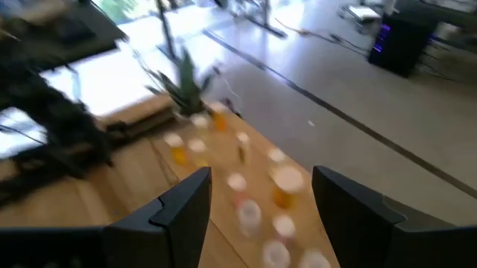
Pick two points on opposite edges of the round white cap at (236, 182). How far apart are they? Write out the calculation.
True span: about 2.9 cm
Endpoints: (227, 182), (246, 182)
Span in pixels = 246 - 227 = 19 px
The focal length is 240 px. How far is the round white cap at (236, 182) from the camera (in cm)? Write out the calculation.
Depth = focal length * true span / span in pixels = 240 * 2.9 / 19 = 36.6 cm
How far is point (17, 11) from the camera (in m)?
0.890
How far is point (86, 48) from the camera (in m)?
0.851
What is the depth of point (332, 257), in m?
0.359
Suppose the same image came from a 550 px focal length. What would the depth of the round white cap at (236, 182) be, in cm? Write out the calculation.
Depth = focal length * true span / span in pixels = 550 * 2.9 / 19 = 83.9 cm
